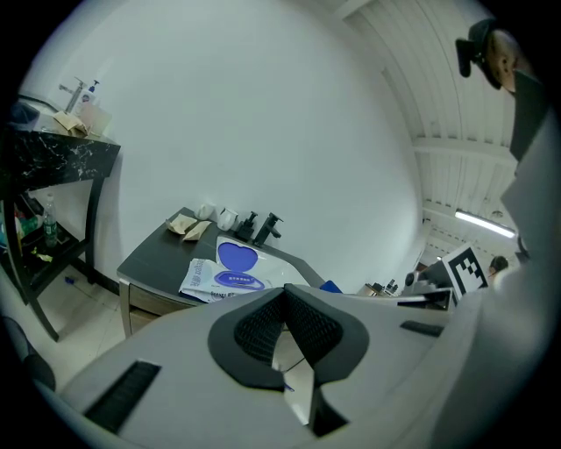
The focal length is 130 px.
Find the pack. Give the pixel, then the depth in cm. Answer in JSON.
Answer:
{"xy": [220, 281], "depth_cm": 23.0}

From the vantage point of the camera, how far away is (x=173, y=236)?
295mm

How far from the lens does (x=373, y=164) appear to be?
0.914m

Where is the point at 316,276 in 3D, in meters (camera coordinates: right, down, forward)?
(0.205, 0.312, 0.731)

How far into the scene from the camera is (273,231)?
22.94 inches

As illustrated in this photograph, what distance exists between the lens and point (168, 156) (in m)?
0.416

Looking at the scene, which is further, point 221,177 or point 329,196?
point 329,196

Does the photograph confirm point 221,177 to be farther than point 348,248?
No

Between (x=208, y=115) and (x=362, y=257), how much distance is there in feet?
5.489

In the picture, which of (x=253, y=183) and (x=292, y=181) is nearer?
(x=253, y=183)

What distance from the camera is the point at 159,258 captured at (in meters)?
0.209

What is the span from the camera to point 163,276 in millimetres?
182

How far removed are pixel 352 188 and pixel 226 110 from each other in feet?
2.998

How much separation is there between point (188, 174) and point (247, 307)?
0.610 metres

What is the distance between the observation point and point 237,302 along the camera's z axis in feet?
0.260

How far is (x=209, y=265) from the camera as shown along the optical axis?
0.858ft

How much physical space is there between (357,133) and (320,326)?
1118 millimetres

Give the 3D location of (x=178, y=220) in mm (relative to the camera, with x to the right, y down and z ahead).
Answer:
(-300, -9, 330)
